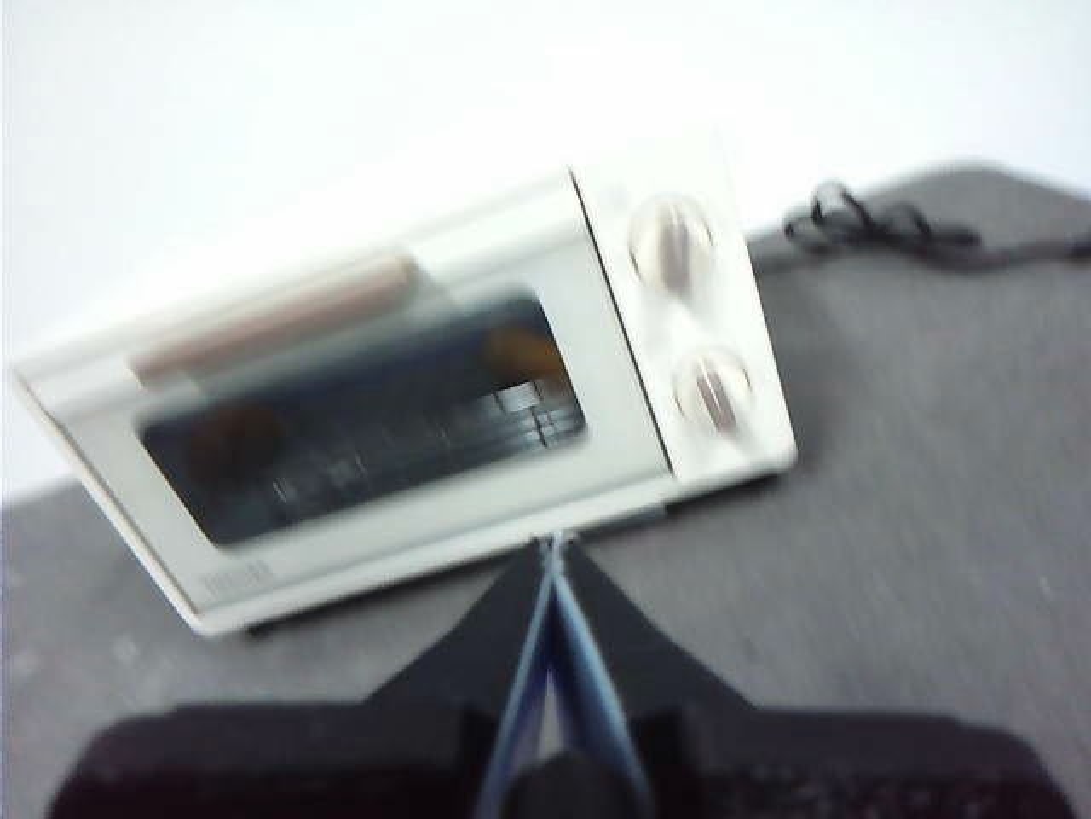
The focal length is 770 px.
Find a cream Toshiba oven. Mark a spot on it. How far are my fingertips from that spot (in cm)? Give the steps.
Where the fingertips would meet: at (558, 555), depth: about 13.4 cm
Cream Toshiba oven: at (548, 362), depth: about 37.7 cm
Forward = object depth - fingertip depth = 37.7 - 13.4 = 24.3 cm
Right of the fingertips: about -0.5 cm
Down from the fingertips: about -4.8 cm
Straight-line distance = sqrt(forward^2 + right^2 + down^2) = sqrt(24.3^2 + (-0.5)^2 + (-4.8)^2) = 24.8 cm
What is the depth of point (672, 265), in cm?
34.7
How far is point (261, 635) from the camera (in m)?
0.474
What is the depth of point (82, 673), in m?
0.505
